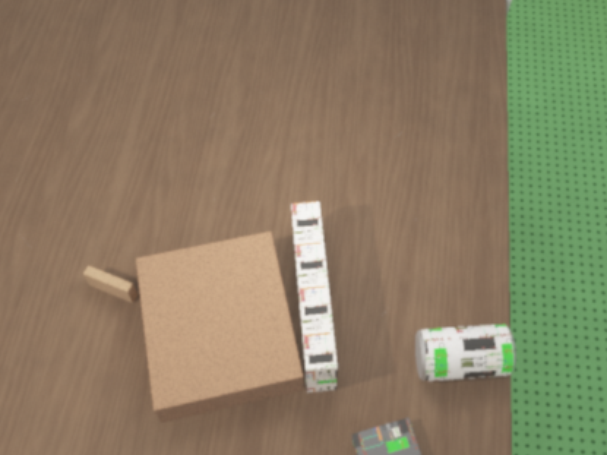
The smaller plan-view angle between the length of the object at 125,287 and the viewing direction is 64°.
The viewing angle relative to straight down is 29°.
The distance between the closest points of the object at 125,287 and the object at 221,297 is 1.0 centimeters.
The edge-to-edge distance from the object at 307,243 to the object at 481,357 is 11.0 centimeters.
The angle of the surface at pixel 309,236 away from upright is 90°.
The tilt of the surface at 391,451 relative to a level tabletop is 0°.
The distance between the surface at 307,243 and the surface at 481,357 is 27.0 centimeters.
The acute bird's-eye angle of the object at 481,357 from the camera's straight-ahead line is 89°.
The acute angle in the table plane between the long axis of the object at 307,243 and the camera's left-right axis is 85°.
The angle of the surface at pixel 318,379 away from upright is 0°.
